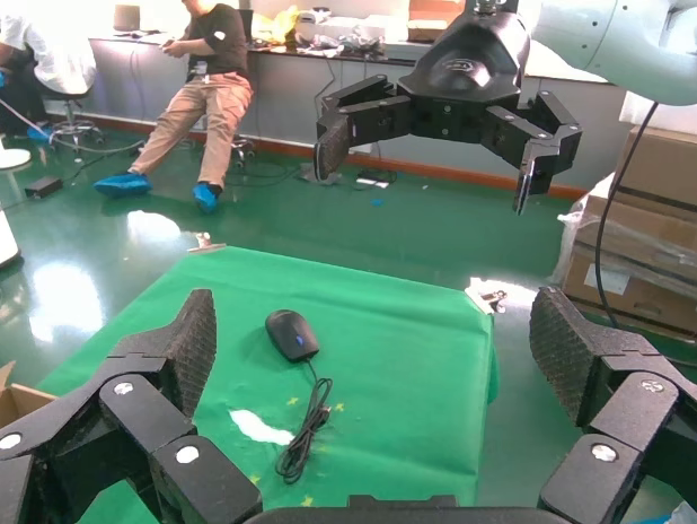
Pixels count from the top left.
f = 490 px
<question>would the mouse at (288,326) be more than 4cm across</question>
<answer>Yes</answer>
